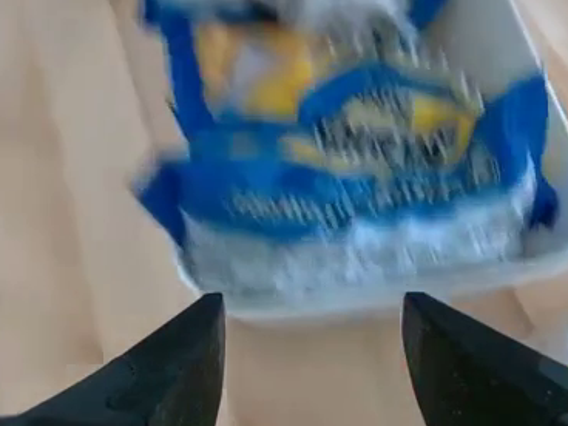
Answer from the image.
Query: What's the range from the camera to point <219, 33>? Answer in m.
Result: 0.198
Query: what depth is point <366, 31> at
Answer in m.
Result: 0.205
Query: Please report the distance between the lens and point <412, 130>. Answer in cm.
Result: 17.7
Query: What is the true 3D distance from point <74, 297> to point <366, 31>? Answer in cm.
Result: 17.5
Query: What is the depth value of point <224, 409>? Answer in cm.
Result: 21.1
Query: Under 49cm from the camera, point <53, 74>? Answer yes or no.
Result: yes
